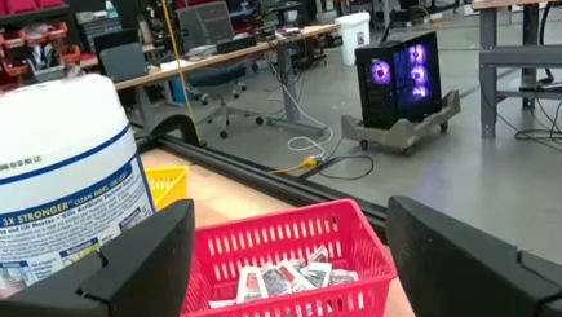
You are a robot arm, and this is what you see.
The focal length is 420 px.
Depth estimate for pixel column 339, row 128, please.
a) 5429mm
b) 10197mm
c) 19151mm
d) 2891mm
d
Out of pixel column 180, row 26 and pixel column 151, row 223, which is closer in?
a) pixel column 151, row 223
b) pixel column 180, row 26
a
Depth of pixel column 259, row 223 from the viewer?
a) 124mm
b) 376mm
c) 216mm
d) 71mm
b
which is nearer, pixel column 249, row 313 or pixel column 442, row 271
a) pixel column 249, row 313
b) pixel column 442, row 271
b
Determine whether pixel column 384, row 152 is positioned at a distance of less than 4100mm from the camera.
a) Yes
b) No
a
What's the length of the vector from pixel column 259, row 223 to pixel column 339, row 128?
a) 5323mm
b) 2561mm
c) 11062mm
b
